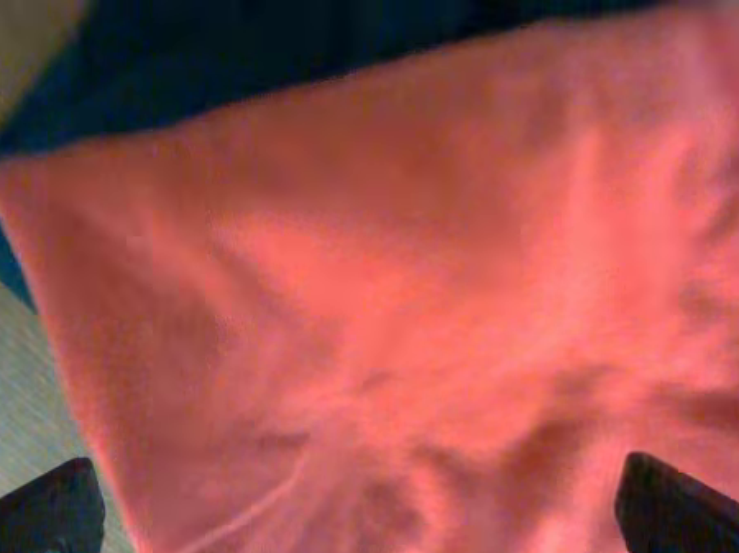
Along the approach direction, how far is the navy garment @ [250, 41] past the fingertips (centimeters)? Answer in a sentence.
Only counting the approach direction, the navy garment @ [250, 41] is forward of the fingertip plane by 16.1 centimeters.
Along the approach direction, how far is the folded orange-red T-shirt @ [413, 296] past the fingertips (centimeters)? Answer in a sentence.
Only counting the approach direction, the folded orange-red T-shirt @ [413, 296] is forward of the fingertip plane by 11.8 centimeters.
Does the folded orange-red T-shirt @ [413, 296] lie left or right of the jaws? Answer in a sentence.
The side of the gripper that the folded orange-red T-shirt @ [413, 296] is on is the right.
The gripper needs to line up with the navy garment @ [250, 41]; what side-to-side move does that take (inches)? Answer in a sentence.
Centering the tool tip on the navy garment @ [250, 41] calls for a sideways translation of 1.8 inches to the left.
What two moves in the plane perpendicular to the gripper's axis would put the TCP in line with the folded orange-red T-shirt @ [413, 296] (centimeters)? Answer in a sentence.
In the gripper frame, pointing the fingers straight at the folded orange-red T-shirt @ [413, 296] calls for a shift of 2.0 centimeters to the right and 2.0 centimeters down.
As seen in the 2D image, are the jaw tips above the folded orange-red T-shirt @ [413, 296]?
No.
